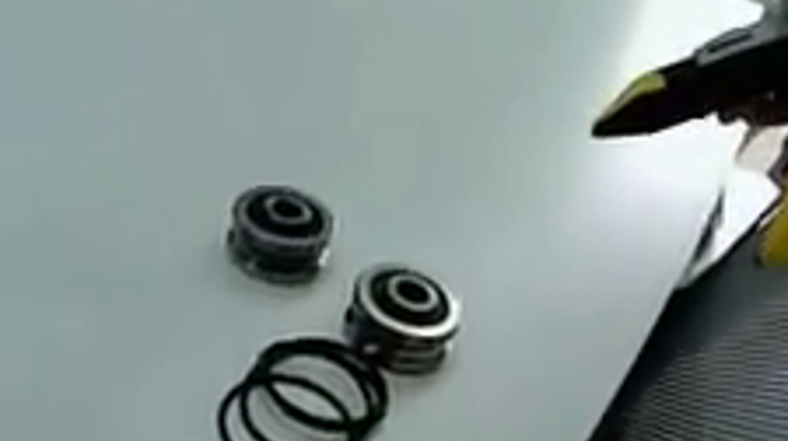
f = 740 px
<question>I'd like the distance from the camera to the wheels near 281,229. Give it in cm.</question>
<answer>29.0 cm</answer>
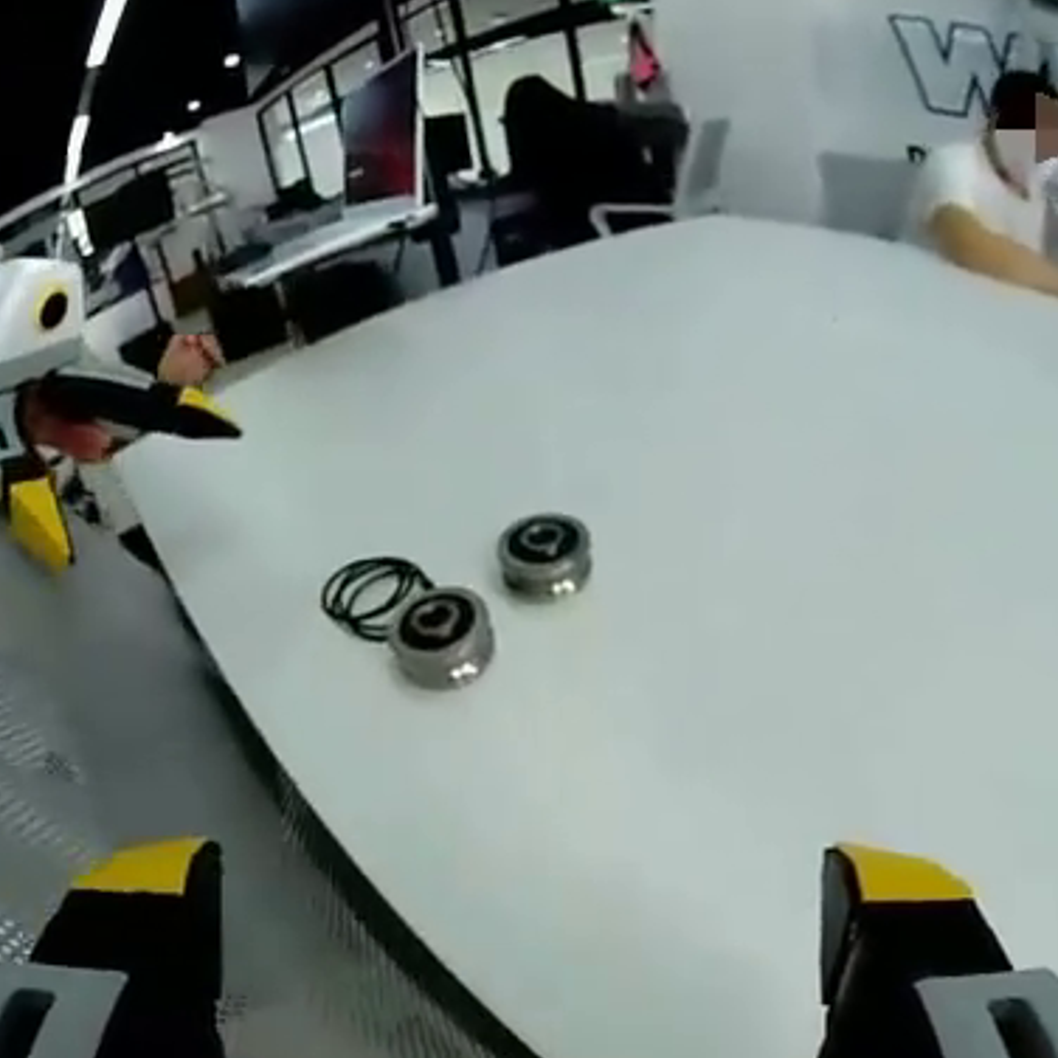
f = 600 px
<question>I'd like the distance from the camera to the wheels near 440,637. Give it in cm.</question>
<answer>22.6 cm</answer>
